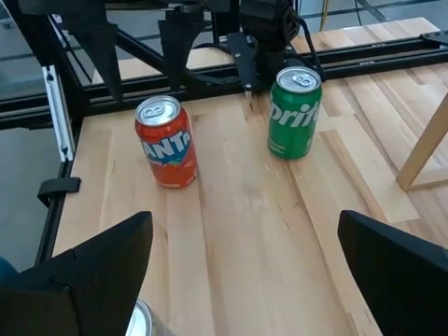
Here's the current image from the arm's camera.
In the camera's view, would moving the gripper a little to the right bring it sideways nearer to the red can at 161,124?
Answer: No
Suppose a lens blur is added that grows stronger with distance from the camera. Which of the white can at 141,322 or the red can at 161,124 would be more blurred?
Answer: The red can
